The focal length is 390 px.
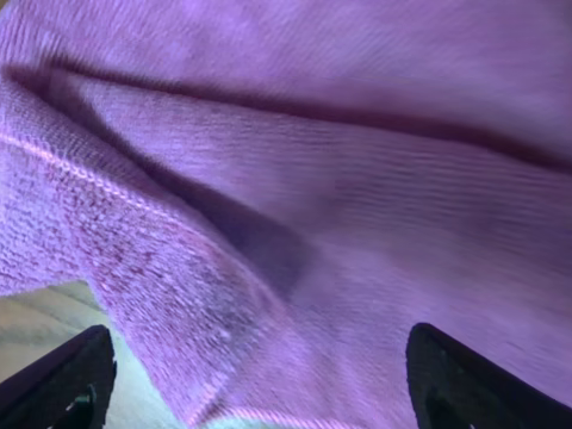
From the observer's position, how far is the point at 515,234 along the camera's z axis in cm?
12.6

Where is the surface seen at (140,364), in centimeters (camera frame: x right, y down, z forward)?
(-6.0, 6.1, 15.4)

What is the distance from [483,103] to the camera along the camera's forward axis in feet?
0.407

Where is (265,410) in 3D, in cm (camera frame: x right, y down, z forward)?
(-0.8, 7.5, 14.7)

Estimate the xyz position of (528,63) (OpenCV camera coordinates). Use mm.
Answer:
(72, -45, 121)

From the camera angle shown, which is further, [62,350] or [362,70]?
[362,70]

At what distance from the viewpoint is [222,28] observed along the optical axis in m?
0.135

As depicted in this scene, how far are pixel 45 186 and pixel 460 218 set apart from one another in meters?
0.150

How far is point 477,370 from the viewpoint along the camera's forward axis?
0.075 meters

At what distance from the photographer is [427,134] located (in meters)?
0.128

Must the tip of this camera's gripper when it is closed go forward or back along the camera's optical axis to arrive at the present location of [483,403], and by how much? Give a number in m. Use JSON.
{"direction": "back", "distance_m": 0.029}

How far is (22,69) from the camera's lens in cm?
14.4

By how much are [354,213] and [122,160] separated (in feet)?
0.289

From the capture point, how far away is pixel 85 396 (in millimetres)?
81

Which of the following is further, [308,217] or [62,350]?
[308,217]

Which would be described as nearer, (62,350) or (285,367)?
(62,350)

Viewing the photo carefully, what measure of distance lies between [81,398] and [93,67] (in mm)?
121

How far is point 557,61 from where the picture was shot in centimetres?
12.0

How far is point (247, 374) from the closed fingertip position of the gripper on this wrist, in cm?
5.6

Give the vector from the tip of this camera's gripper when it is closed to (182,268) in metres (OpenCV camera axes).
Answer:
(-0.030, -0.014, 0.045)

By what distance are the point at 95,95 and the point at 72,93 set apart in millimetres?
11

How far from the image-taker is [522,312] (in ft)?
0.421

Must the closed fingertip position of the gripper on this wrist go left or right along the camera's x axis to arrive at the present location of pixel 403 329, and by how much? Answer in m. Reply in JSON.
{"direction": "right", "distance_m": 0.048}

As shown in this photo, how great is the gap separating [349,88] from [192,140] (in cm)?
5.8

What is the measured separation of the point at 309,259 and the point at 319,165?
3.3cm
